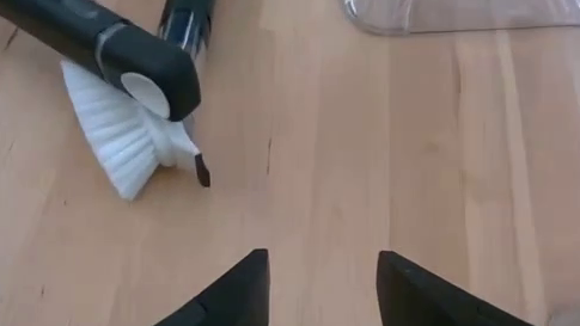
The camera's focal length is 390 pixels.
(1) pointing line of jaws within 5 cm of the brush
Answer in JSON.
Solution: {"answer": false}
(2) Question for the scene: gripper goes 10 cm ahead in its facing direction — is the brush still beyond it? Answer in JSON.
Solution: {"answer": false}
